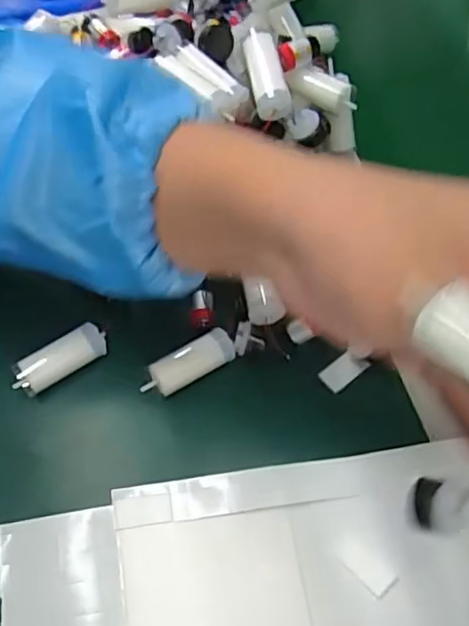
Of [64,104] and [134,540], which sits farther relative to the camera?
[134,540]

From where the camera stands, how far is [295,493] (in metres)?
0.319

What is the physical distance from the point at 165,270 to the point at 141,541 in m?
0.143

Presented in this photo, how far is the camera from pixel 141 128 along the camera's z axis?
9.46 inches

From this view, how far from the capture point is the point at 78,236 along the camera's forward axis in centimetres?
26.9

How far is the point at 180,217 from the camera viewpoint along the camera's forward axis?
0.248 meters

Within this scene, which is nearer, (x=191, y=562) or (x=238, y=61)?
(x=191, y=562)

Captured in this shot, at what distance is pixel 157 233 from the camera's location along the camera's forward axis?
0.257m

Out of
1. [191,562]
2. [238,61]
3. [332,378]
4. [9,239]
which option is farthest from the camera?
[238,61]

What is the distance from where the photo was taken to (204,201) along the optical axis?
238mm

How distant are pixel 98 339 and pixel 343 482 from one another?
159 mm

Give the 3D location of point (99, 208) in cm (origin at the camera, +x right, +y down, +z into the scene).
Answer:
(-5.9, -4.5, 26.2)

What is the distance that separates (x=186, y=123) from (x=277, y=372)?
6.54 inches

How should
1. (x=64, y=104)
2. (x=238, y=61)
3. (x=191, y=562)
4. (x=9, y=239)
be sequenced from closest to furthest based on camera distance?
(x=64, y=104) < (x=9, y=239) < (x=191, y=562) < (x=238, y=61)

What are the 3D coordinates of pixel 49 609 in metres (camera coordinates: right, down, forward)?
(-0.091, 0.145, 0.284)

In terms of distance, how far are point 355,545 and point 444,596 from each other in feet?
0.157

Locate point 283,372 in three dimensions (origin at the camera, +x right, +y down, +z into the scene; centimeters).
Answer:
(2.9, 3.6, 36.1)

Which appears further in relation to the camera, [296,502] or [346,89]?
[346,89]

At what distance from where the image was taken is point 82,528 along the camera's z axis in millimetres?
303

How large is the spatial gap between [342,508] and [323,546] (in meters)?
0.022

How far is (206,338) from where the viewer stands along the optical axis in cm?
34.8

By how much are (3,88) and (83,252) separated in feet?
0.253

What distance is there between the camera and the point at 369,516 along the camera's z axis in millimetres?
317
